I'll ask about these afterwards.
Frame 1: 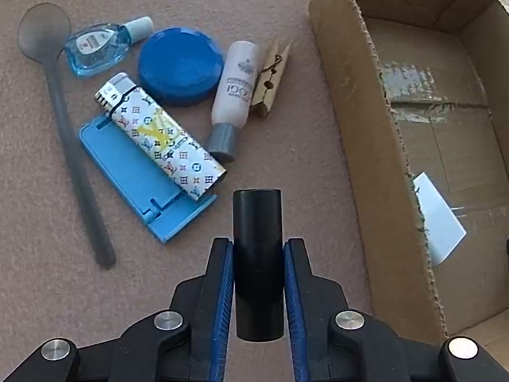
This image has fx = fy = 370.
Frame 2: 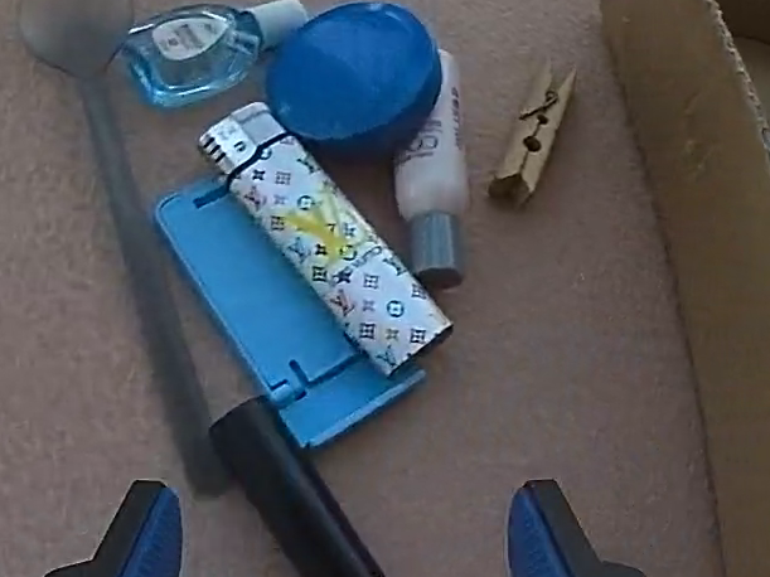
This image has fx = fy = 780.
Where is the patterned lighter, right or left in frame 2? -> Left
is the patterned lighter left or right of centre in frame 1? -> Left
